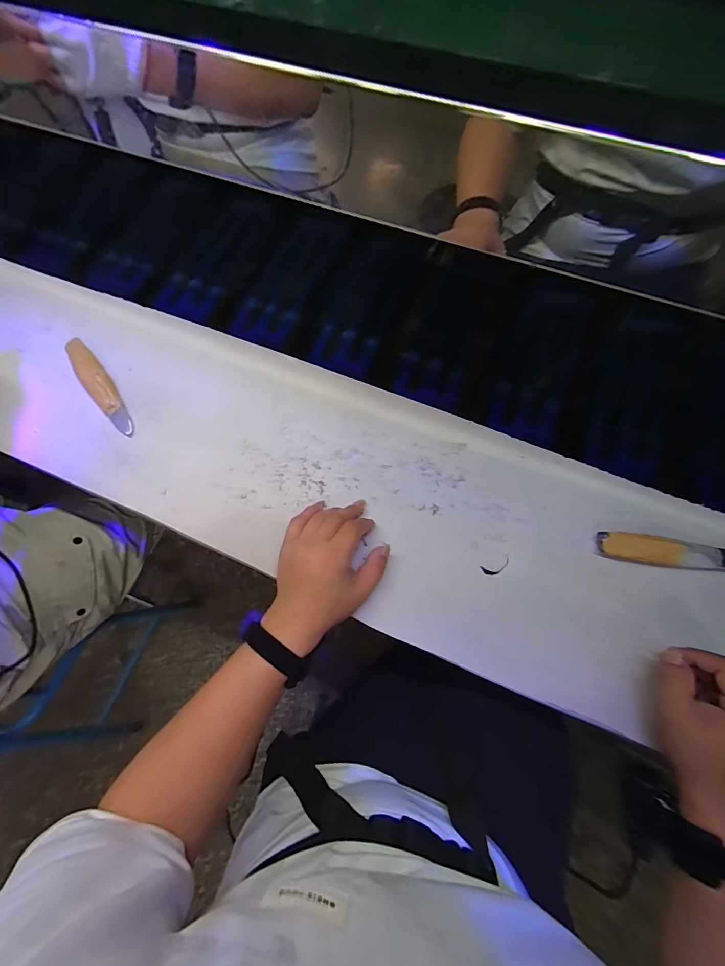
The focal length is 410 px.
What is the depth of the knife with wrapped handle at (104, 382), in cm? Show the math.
Opposite edges: (68, 342), (133, 435)
Real size ≈ 14.8 cm
Apparent size = √((133 − 68)² + (435 − 342)²) = 113 px
Depth = focal length × real size ÷ apparent size = 410 × 14.8 ÷ 113 = 53.7 cm
